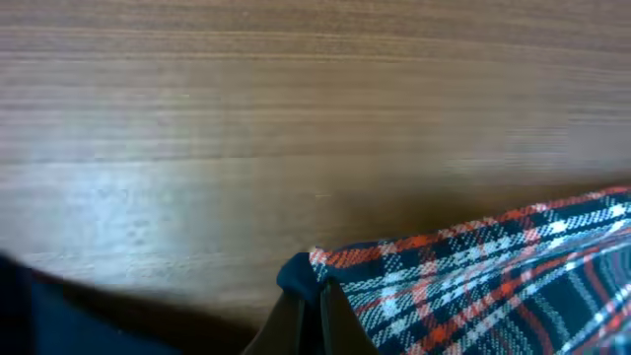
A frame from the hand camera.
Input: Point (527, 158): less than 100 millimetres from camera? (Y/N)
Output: N
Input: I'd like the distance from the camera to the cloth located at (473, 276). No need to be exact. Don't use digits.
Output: One hundred seventy-two millimetres
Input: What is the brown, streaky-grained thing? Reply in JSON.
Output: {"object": "wooden surface"}
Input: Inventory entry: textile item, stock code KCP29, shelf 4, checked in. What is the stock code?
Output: The stock code is KCP29.
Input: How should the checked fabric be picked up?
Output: Pinch a raised fold or edge gently and lift slowly so it doesn't slip or snag.
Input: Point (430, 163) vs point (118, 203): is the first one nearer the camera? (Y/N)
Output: N
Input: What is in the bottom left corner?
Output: It is a dark blue item that looks like fabric.
